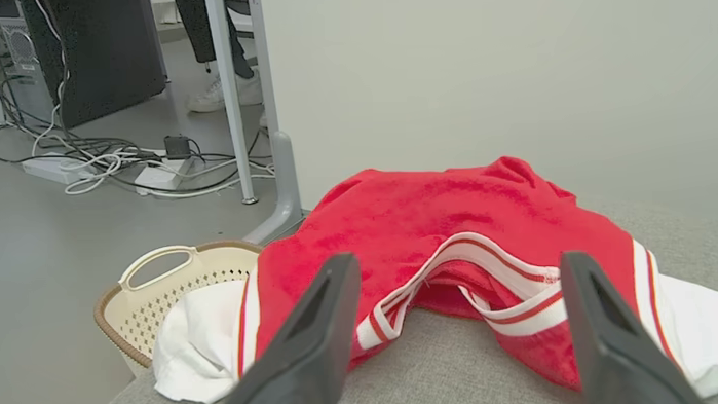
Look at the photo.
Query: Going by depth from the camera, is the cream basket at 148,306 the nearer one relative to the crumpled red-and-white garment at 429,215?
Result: nope
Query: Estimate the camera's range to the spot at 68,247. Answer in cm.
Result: Depth: 129 centimeters.
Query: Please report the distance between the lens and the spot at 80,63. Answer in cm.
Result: It's about 198 centimeters away.
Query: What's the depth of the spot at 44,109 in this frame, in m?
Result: Its depth is about 1.94 meters.
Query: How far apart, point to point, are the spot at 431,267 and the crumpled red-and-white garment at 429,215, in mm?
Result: Estimated: 64 millimeters.
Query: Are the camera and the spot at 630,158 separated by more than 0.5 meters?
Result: yep
